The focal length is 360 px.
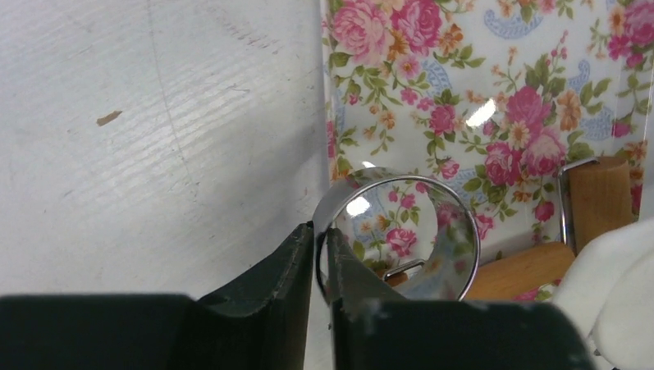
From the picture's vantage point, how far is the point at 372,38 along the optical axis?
193mm

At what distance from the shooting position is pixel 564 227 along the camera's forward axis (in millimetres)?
236

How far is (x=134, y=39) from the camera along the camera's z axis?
17.1 centimetres

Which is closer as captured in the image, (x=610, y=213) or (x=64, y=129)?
(x=64, y=129)

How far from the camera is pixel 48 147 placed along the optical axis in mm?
170

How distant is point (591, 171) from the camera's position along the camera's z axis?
0.211m

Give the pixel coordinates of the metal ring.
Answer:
(468,242)

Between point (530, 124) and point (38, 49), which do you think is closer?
point (38, 49)

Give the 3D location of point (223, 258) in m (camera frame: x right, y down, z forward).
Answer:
(-0.057, 0.041, 0.196)

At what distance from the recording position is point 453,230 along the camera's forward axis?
0.609 feet

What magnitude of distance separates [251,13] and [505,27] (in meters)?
0.146

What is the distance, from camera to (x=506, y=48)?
8.29 inches

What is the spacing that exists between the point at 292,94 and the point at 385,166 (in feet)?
0.215

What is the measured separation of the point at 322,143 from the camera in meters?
0.198

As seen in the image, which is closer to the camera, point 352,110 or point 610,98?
point 352,110

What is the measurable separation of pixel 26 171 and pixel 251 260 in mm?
116

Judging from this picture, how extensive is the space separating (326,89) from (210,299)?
133 mm

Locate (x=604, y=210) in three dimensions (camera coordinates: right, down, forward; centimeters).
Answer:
(17.0, 1.6, 21.3)
